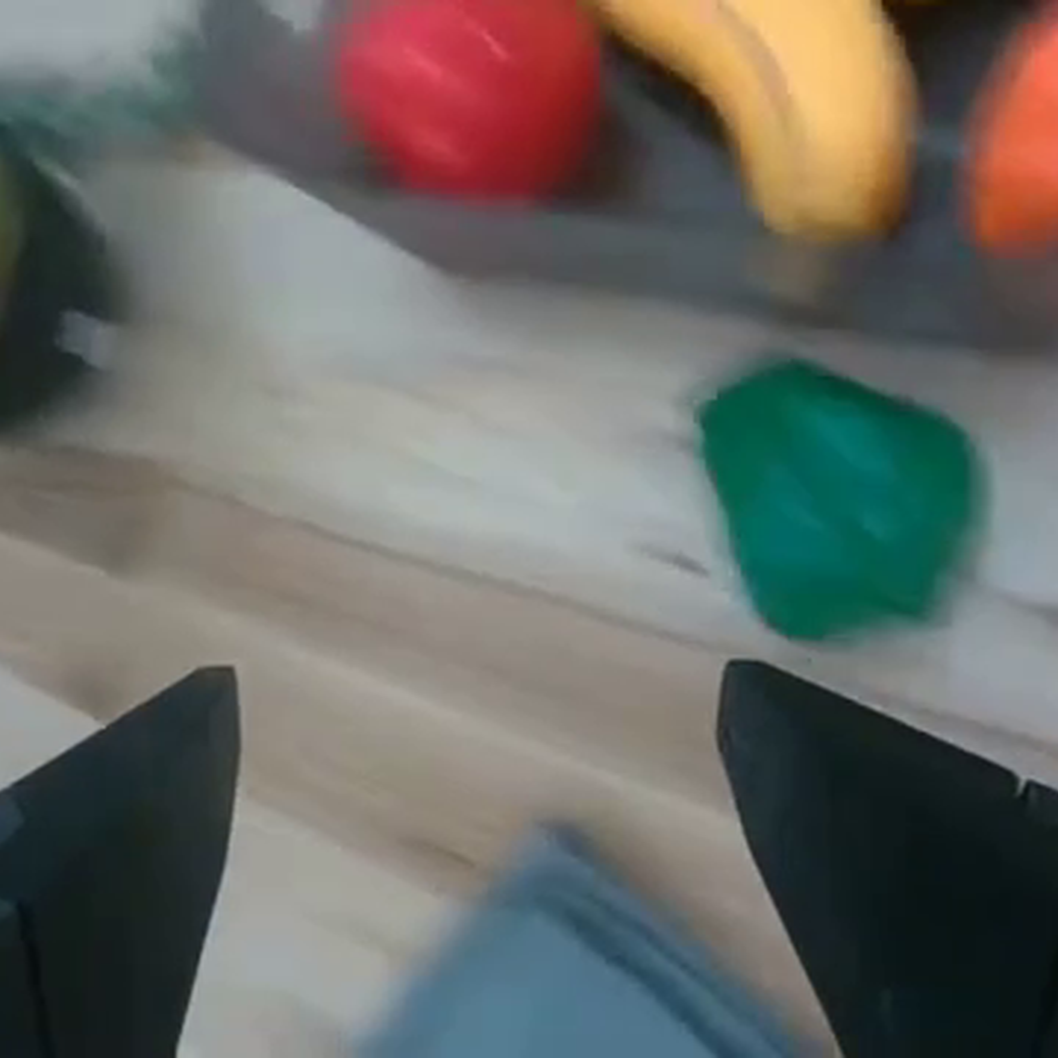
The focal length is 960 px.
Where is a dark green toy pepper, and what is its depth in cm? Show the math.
Location: (841, 465)
Endpoints: (809, 365), (891, 619)
Size in the image = √((891 − 809)² + (619 − 365)²) = 267 px
Actual size ≈ 4.9 cm
Depth = focal length × actual size ÷ size in the image = 960 × 4.9 ÷ 267 = 17.6 cm
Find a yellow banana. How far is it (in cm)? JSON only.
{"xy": [794, 63], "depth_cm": 18.4}
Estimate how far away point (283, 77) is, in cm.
21.6
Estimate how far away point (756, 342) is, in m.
0.217
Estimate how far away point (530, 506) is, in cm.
23.9
